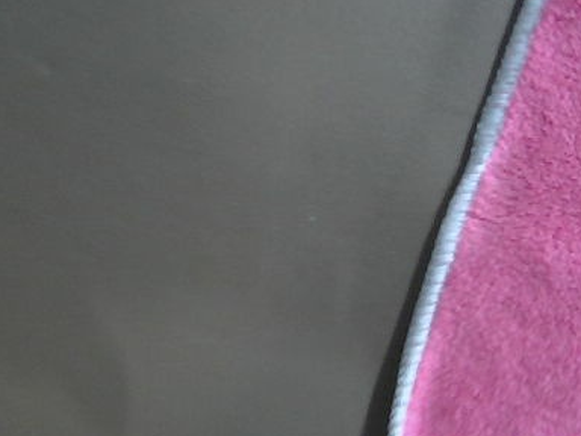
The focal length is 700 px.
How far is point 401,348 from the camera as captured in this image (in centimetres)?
20.9

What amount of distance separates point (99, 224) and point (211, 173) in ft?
0.117

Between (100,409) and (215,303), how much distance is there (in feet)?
0.151

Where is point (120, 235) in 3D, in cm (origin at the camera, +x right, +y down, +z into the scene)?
(-4.9, 0.5, 20.8)

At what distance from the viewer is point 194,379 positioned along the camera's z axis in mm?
209

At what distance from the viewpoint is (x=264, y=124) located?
20.7 cm

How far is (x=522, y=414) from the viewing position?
0.207m

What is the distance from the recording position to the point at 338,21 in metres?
0.206

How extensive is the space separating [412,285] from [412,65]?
6.5 cm

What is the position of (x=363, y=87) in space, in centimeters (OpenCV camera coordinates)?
(2.2, -3.8, 20.7)

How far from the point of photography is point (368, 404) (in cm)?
20.9

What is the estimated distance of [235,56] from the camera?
0.207 meters

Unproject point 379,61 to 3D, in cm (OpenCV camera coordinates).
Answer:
(2.6, -4.6, 20.7)

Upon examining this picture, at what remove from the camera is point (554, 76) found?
20.5cm

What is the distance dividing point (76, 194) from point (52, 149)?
0.015 meters

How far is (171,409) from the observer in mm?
209

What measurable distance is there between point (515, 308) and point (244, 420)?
88 millimetres

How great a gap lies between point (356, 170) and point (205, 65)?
0.174 ft
